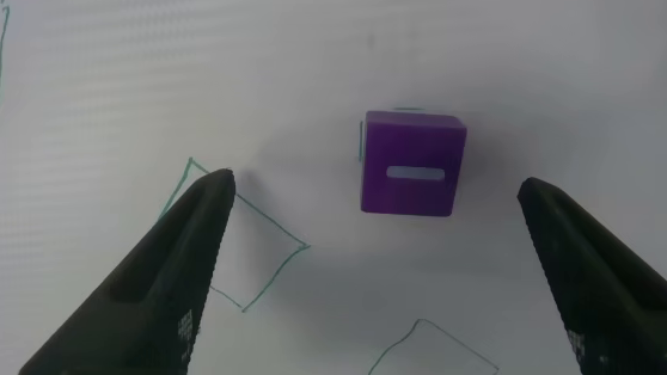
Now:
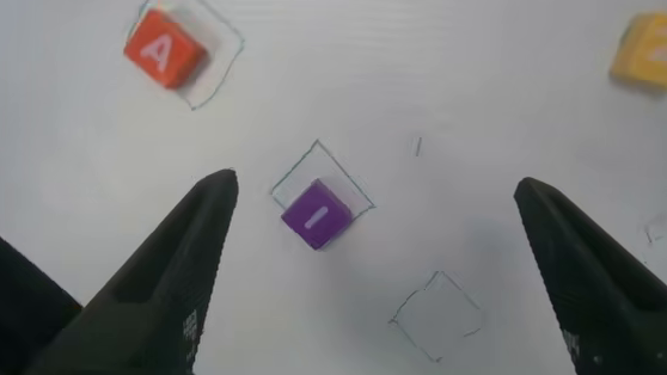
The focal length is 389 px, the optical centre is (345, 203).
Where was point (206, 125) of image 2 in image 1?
[6, 157]
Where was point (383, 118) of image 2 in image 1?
[293, 107]
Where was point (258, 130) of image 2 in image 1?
[93, 154]
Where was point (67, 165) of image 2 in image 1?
out of view
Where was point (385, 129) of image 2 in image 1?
[301, 125]
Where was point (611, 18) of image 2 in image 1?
out of view
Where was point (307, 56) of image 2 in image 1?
[133, 12]
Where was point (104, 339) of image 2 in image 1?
on the gripper
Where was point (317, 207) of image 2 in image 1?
hidden
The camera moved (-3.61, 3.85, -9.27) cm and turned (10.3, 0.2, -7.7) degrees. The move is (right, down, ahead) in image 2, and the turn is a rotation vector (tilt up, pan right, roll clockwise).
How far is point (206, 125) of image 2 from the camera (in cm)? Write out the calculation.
Same point in image 1: (6, 157)
Lens distortion: small
Without the rotation = (6, 157) rotated by (-10.3, -0.2, 7.7) degrees = (13, 182)
Parallax in x = 13 - 206 = -193 px
Pixels from centre = 13 - 345 = -332 px
Depth = (focal length * move right - pixels from centre * move ahead) / parallax = (389 * (-3.61) - (-332) * (-9.27)) / (-193) = (-1404.29 - 3077.64) / (-193) = -4481.93 / (-193) = 23.2 cm
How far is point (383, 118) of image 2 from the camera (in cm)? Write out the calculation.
Same point in image 1: (293, 107)
Lens distortion: small
Without the rotation = (293, 107) rotated by (-10.3, -0.2, 7.7) degrees = (301, 173)
Parallax in x = 301 - 383 = -82 px
Pixels from centre = 301 - 345 = -44 px
Depth = (focal length * move right - pixels from centre * move ahead) / parallax = (389 * (-3.61) - (-44) * (-9.27)) / (-82) = (-1404.29 - 407.88) / (-82) = -1812.17 / (-82) = 22.1 cm
